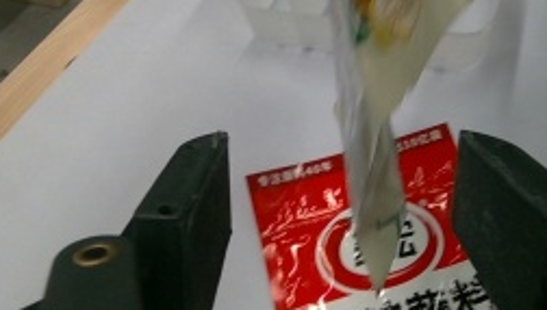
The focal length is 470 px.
Out of the point at (116, 137) and the point at (472, 304), closest to the camera is the point at (472, 304).
Of the point at (246, 61) and the point at (9, 295), the one nearer the lens is the point at (9, 295).
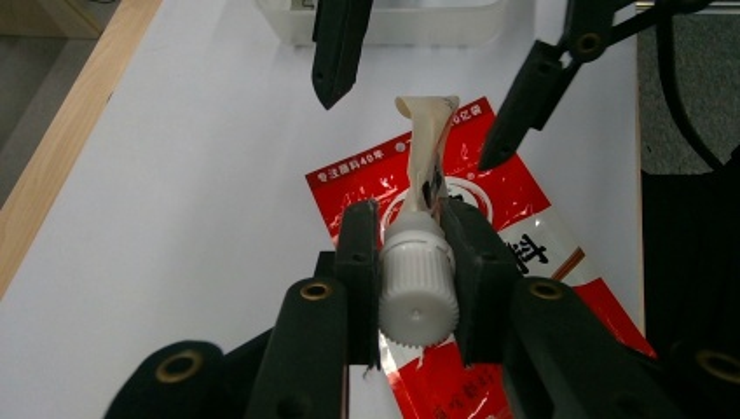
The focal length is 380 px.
Out of the point at (267, 60) and the point at (519, 199), closest to the camera is the point at (519, 199).
Of the point at (646, 192) and the point at (575, 309), the one nearer the lens is the point at (575, 309).
